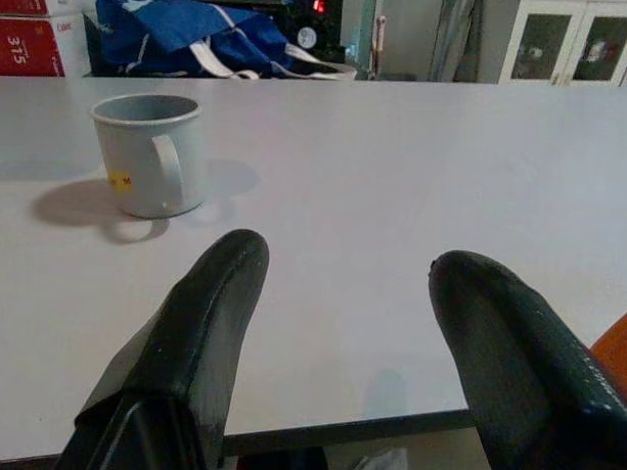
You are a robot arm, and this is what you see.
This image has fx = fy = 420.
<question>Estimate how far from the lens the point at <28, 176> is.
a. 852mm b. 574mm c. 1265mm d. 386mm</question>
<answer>d. 386mm</answer>
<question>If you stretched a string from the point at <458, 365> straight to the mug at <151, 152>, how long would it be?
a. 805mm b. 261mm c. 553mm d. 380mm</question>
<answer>b. 261mm</answer>
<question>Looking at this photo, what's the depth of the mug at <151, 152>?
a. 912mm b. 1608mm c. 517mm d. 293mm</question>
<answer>d. 293mm</answer>
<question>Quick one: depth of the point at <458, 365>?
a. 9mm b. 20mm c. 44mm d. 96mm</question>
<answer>d. 96mm</answer>
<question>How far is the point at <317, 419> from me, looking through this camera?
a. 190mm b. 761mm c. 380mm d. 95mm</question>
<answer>a. 190mm</answer>
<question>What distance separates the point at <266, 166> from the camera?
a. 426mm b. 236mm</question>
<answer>a. 426mm</answer>
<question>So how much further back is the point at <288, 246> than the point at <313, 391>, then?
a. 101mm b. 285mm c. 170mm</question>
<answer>a. 101mm</answer>
